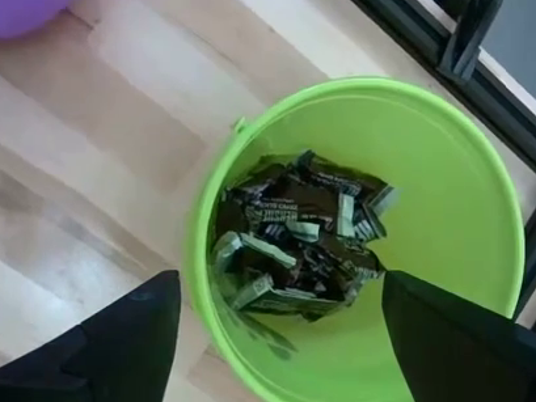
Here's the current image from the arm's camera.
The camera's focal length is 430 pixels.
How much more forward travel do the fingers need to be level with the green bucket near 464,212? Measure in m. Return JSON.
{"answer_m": 0.104}

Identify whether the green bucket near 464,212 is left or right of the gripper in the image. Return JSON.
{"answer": "right"}

